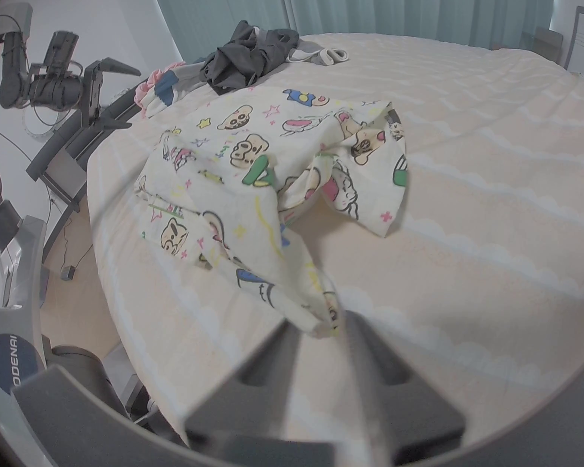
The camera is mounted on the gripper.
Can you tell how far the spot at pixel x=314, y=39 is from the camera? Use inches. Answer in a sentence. The spot at pixel x=314, y=39 appears at a camera distance of 29.0 inches.
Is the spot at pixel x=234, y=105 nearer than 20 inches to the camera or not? Yes
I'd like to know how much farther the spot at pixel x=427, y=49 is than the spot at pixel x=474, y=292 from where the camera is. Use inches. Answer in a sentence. Depth-wise, the spot at pixel x=427, y=49 exceeds the spot at pixel x=474, y=292 by 11.6 inches.
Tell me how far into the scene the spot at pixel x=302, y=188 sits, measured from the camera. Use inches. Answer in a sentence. The range from the camera to the spot at pixel x=302, y=188 is 5.1 inches.
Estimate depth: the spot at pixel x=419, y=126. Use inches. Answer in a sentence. In camera coordinates, the spot at pixel x=419, y=126 has a depth of 7.3 inches.
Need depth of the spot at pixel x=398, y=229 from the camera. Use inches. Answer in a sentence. The spot at pixel x=398, y=229 is at a depth of 5.4 inches.
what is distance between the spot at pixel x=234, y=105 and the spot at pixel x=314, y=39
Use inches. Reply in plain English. Straight-line distance, the spot at pixel x=234, y=105 to the spot at pixel x=314, y=39: 39.9 inches.
